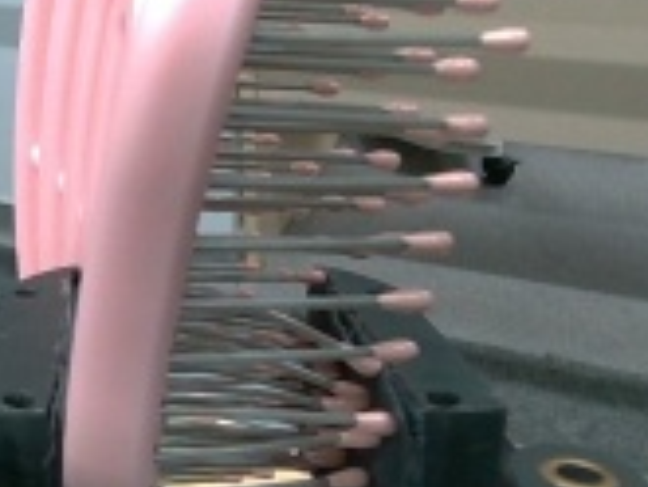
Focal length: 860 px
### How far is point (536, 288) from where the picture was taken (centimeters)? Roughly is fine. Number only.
165

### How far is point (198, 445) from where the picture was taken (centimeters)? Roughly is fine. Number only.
9

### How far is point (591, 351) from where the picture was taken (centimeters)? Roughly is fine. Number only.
150

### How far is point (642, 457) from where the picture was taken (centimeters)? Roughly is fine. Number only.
132

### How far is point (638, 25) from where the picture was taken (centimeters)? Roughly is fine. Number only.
126

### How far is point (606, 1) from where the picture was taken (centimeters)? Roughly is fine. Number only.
125

